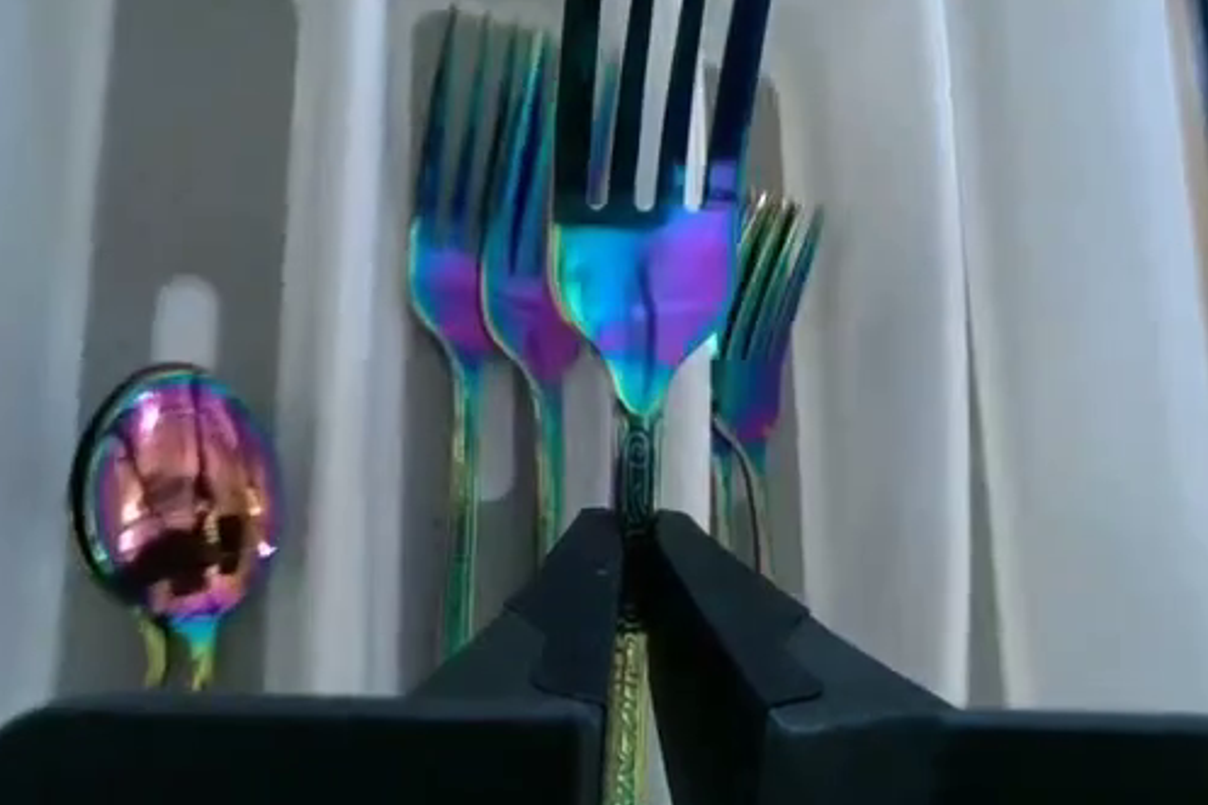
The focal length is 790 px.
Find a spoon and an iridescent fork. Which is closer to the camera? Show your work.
Spoon: pixel (173, 497), depth ≈ 13.2 cm
Iridescent fork: pixel (645, 239), depth ≈ 10.6 cm
Compare the depths: 10.6 < 13.2
Closer: iridescent fork
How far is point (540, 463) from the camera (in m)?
0.169
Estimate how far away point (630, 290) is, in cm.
10.6
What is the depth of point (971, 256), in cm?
22.4
